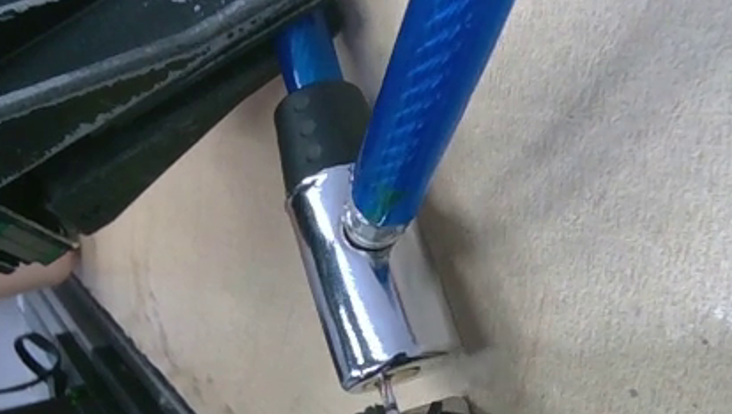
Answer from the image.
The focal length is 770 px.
> am i right that the spot at pixel (0, 133) is further from camera than the spot at pixel (481, 61)
yes
> Check whether the spot at pixel (457, 218) lies at a greater depth than the spot at pixel (62, 370).
no
> Estimate the camera's range to the spot at pixel (552, 321).
5.2 in
> Checking: how far is the spot at pixel (48, 135) from my camera right now?
6.1 in
> Tell me the distance between the camera and the spot at pixel (255, 140).
9.1 in
> Distance of the spot at pixel (0, 133) relative to the spot at pixel (552, 321)?
4.2 in
